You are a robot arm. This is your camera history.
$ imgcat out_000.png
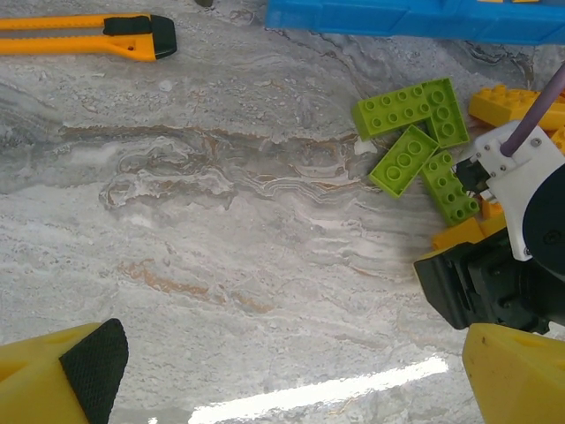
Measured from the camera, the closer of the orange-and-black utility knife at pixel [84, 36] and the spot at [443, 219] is the orange-and-black utility knife at pixel [84, 36].
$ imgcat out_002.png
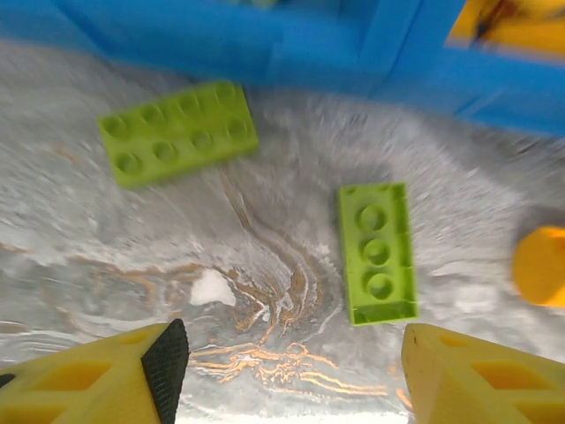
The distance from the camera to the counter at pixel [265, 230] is 169 mm.
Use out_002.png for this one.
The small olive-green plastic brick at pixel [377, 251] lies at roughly 162 mm from the camera.
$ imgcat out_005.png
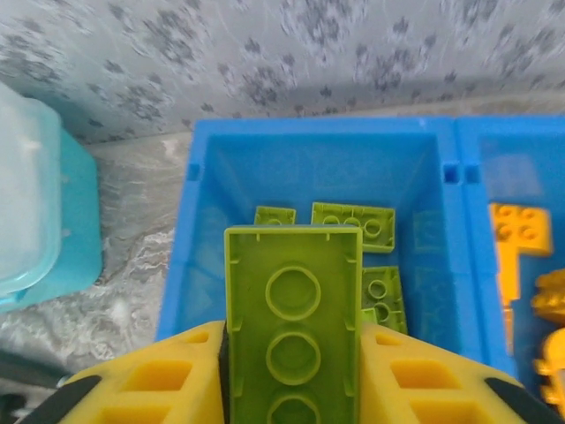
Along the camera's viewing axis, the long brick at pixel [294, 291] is 84 mm out.
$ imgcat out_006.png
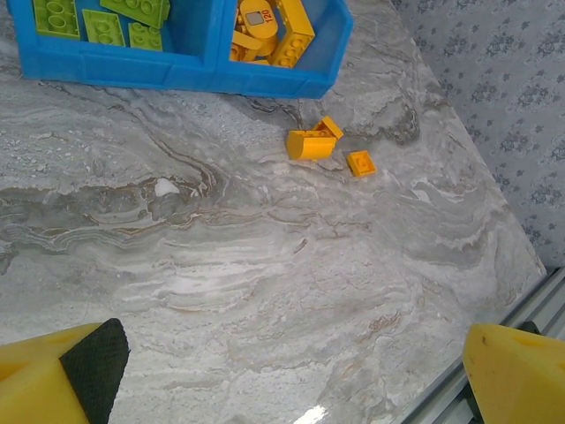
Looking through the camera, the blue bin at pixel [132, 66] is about 297 mm away.
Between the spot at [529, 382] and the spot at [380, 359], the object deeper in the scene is the spot at [380, 359].
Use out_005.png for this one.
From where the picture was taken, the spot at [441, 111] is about 340 mm away.
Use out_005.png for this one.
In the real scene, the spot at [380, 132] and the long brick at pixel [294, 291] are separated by 137 mm, point to point.
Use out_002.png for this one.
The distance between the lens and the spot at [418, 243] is 174 mm.
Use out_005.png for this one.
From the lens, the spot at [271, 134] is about 202 mm away.
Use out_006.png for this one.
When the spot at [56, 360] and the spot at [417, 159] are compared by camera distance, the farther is the spot at [417, 159].
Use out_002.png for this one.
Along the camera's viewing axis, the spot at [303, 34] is 116 mm out.
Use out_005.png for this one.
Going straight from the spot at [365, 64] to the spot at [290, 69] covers 66 mm.
